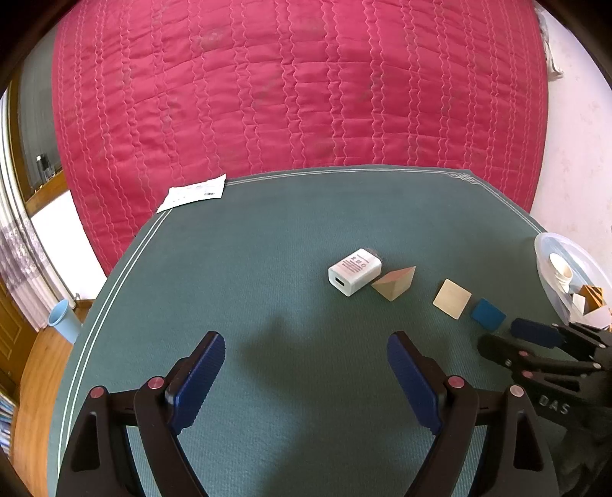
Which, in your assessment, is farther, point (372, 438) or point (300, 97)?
point (300, 97)

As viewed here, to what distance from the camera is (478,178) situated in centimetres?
46.1

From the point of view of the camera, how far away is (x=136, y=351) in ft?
0.57

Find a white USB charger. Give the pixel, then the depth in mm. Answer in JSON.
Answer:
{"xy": [355, 272], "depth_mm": 206}

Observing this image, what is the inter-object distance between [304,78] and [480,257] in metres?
0.48

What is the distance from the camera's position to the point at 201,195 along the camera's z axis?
421 millimetres

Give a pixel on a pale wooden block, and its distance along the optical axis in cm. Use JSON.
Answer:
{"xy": [452, 298], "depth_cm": 18.5}

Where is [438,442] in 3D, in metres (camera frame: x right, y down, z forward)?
(0.036, 0.048, 0.045)

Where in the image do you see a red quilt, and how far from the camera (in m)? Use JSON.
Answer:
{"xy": [306, 95], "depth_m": 0.417}

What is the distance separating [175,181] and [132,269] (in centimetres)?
32.0

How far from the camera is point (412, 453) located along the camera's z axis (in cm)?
10.5

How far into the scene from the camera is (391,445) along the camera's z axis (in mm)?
112

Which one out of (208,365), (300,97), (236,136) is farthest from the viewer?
(236,136)

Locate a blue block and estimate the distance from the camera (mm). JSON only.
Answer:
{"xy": [487, 313], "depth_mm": 165}

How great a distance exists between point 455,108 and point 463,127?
6.3 cm

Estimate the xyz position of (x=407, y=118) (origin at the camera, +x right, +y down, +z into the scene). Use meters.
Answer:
(0.245, -0.371, 0.458)

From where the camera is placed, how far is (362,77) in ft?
1.29

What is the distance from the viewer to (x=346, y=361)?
16.5 cm

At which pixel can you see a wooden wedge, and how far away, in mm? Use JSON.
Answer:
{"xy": [394, 283], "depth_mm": 191}

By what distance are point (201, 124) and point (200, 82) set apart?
10.9cm

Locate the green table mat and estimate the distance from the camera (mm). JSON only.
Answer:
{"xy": [268, 236], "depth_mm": 296}

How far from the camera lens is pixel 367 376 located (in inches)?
6.05

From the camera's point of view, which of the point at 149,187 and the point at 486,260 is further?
the point at 149,187
